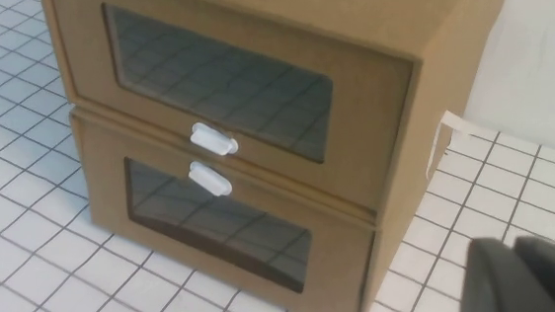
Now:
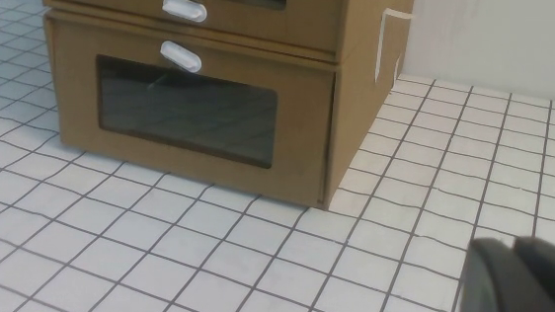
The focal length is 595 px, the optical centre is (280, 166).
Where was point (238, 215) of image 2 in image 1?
out of view
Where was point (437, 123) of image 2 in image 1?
[494, 205]
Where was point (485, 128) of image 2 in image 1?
[547, 216]
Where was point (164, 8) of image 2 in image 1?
[192, 138]
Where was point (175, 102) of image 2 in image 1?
[205, 211]
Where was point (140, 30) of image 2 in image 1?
[169, 146]
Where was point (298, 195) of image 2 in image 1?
out of view
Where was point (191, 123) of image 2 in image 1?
[221, 233]
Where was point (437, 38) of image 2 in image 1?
[505, 93]
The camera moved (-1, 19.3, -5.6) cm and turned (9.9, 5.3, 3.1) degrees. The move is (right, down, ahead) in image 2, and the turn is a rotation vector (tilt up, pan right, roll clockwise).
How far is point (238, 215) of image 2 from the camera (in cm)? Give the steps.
In image 1: out of view, so can't triangulate
Depth by eye ≈ 53.8 cm
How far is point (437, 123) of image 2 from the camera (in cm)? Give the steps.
In image 1: (494, 205)
Lens distortion: small
With the camera's turn undone = (494, 205) rotated by (-9.9, -5.3, -3.1) degrees = (443, 298)
Shift in y = 298 − 123 = 175 px
Pixels from centre = 298 − 166 = 132 px
Depth = (focal length × move down − pixels from centre × move ahead) / shift = (595 × 19.3 − 132 × (-5.6)) / 175 = (11483.5 − (-739.2)) / 175 = 12222.7 / 175 = 69.8 cm
